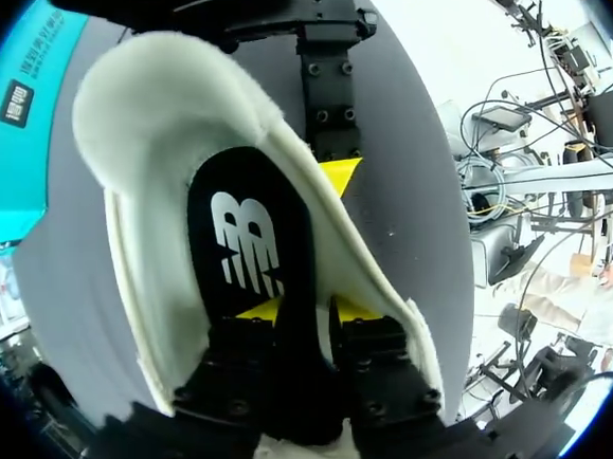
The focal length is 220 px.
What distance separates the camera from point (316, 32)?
0.197ft

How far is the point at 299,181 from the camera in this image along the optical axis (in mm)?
79

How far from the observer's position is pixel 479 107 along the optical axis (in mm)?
532

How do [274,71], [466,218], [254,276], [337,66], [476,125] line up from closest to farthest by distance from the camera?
[337,66]
[254,276]
[274,71]
[466,218]
[476,125]

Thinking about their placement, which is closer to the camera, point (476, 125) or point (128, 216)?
point (128, 216)

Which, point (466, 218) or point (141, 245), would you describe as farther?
point (466, 218)

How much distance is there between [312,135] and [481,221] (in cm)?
98.9

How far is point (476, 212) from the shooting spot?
75.5cm

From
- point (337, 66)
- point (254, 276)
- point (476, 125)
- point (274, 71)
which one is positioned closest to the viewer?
point (337, 66)

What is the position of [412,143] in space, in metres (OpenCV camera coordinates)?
(0.081, -0.065, 0.147)

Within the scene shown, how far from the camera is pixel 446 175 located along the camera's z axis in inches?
5.98

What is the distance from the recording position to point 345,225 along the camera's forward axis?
87 millimetres

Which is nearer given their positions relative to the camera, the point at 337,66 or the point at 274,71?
the point at 337,66

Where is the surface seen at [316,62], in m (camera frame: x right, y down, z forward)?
(0.004, -0.068, 0.073)

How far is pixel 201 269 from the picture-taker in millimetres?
103

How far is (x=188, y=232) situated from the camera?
102 mm

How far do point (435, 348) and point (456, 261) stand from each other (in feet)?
0.28

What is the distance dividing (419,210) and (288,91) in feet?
0.42

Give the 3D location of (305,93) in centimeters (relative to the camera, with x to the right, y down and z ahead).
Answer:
(0.0, -5.8, 8.3)

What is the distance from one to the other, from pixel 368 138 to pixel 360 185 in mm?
36

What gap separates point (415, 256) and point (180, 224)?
0.16 metres

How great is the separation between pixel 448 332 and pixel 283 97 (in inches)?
9.62

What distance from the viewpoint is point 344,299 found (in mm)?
102
